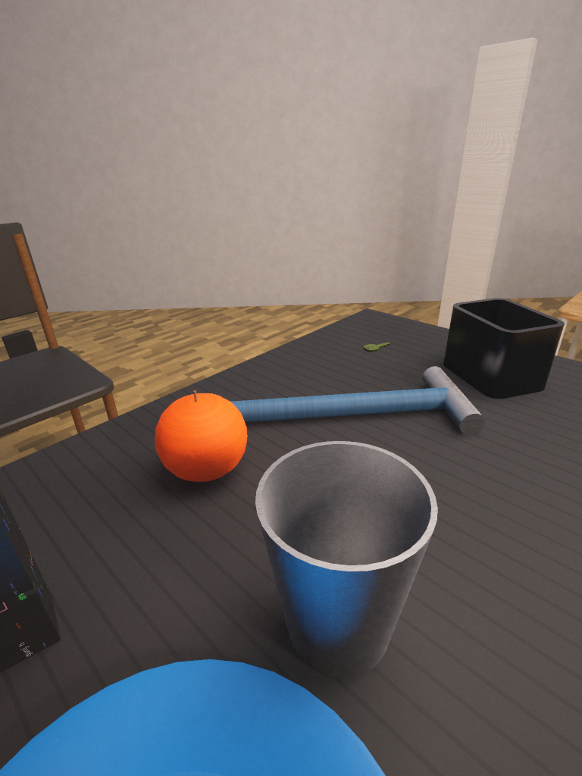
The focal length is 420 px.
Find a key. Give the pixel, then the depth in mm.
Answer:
[374, 347], 641 mm

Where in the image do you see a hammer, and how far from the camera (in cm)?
(372,404), 47.0 cm

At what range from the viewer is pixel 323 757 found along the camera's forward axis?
203 mm

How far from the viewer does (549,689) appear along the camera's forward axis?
237 mm

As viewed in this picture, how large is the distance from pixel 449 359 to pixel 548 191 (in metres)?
2.97

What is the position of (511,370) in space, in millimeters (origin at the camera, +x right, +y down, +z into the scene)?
(256, -21, 490)

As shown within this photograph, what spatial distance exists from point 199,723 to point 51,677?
99mm

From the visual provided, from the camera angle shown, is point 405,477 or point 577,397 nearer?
point 405,477

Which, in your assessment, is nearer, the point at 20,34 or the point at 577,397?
the point at 577,397

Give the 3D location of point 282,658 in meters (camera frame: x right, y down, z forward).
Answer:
(-0.005, 0.163, 0.255)

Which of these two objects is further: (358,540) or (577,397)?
(577,397)

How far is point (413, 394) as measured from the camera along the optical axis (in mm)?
476

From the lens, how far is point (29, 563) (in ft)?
0.83

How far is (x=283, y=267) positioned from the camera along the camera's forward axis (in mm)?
3038

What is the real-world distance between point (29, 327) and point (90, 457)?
297.8 cm

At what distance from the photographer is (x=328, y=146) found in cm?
267.0

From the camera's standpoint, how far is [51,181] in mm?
2751

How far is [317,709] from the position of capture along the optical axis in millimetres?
218

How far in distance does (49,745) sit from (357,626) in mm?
163
